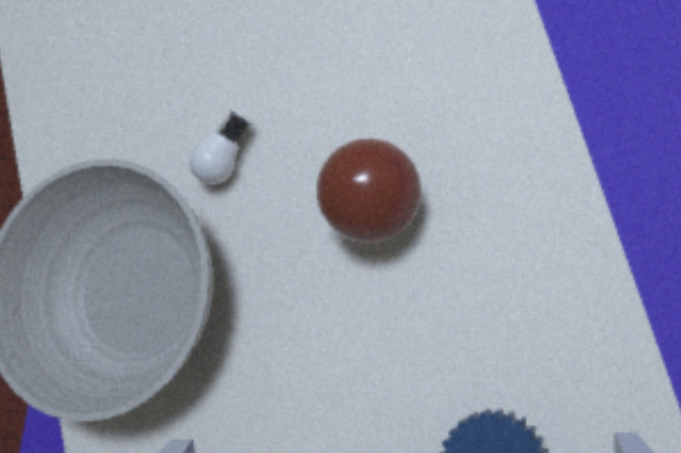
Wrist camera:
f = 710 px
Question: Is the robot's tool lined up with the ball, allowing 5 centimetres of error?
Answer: yes

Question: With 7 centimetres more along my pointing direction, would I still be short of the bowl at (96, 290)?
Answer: yes

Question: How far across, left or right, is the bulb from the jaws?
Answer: 9.0 centimetres left, roughly.

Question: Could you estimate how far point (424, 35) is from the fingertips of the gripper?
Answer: The fingertips are 20.9 centimetres from point (424, 35).

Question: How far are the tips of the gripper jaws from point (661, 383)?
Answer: Point (661, 383) is 14.9 centimetres away.

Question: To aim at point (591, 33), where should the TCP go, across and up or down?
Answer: 7.2 centimetres right and 6.7 centimetres up.

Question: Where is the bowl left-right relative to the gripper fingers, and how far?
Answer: From here, 15.3 centimetres left.

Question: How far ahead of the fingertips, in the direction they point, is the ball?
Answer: The ball: 12.6 centimetres.

